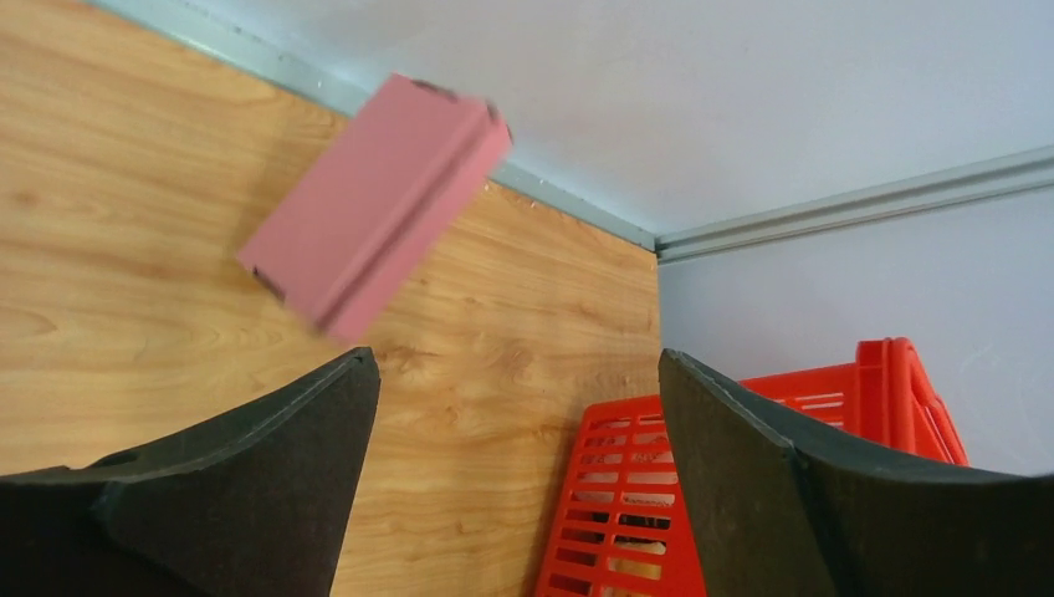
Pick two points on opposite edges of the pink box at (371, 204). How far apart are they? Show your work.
Real span ≈ 13.2 cm
Edges: (290, 306), (458, 96)
Span in the image = √((458 − 290)² + (306 − 96)²) = 269 px
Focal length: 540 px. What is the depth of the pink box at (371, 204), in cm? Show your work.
Depth = focal length × real span / span in the image = 540 × 13.2 / 269 = 26.5 cm
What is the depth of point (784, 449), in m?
0.078
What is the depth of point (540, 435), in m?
0.436
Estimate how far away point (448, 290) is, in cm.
38.2
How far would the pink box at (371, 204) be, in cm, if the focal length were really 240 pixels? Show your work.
Depth = focal length × real span / span in the image = 240 × 13.2 / 269 = 11.8 cm
